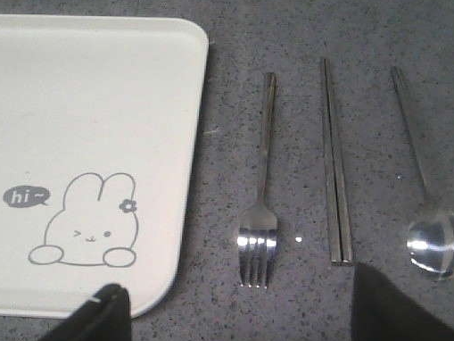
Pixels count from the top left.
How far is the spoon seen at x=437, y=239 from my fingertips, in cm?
20.2
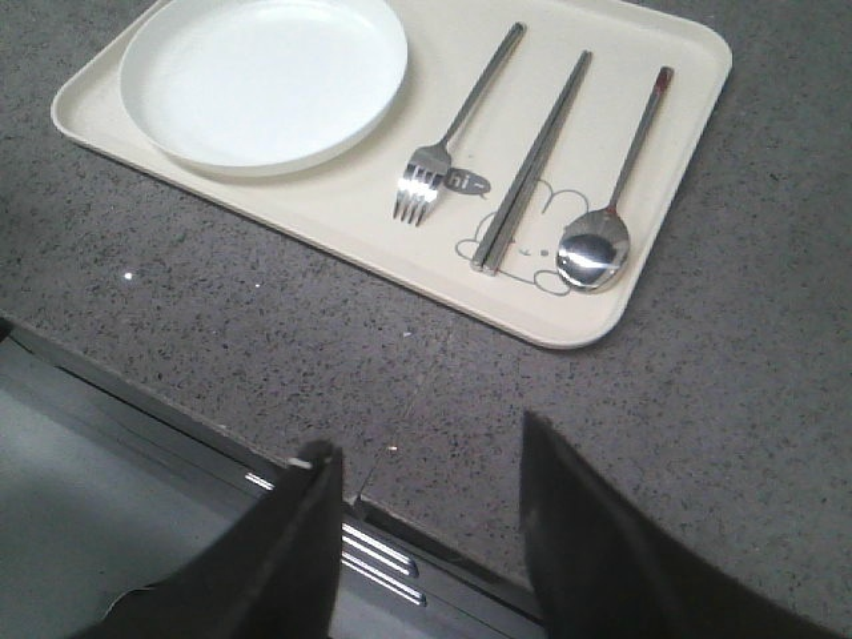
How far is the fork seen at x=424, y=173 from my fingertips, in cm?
28.4
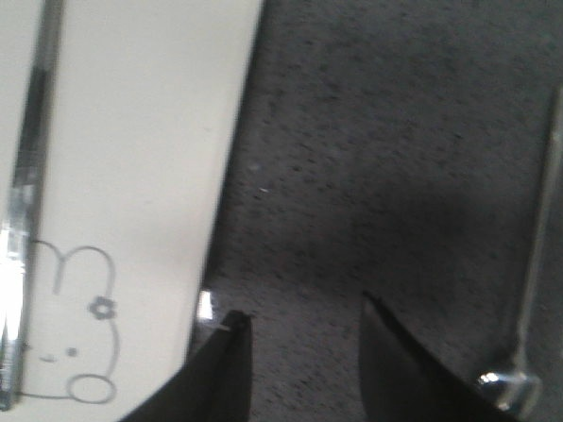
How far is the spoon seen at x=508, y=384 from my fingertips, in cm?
16.7
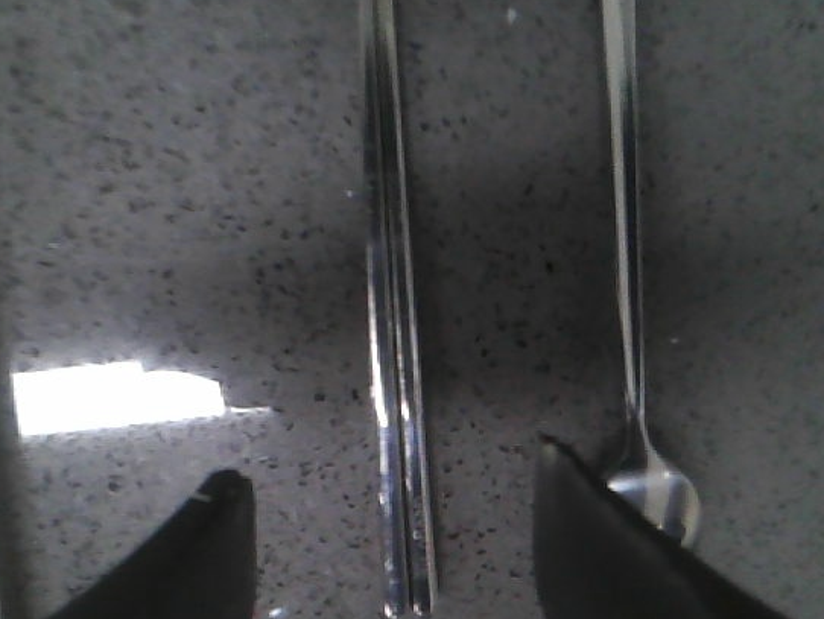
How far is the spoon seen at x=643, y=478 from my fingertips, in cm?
10.4
